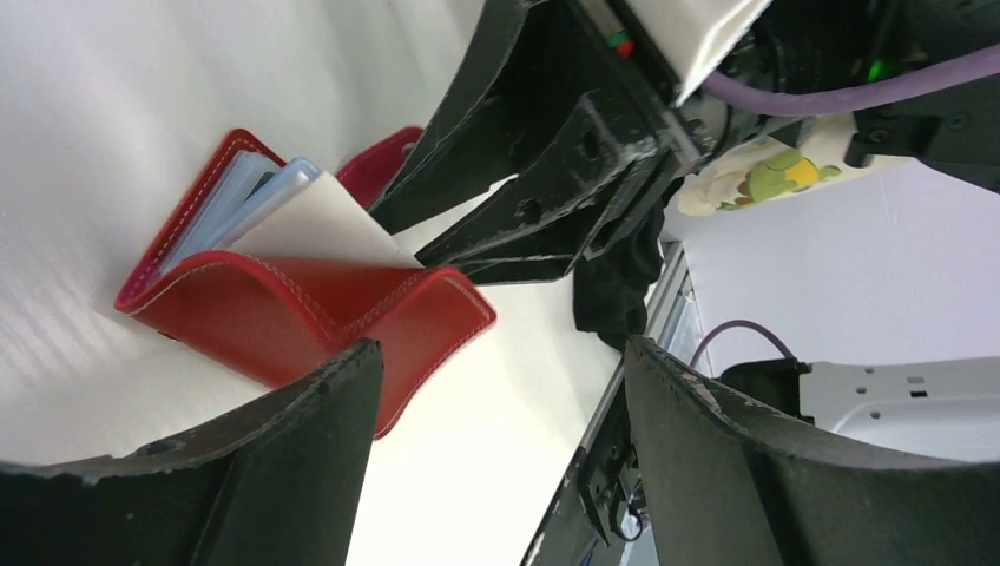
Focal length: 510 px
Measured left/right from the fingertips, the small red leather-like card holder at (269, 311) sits 7 centimeters to the left.
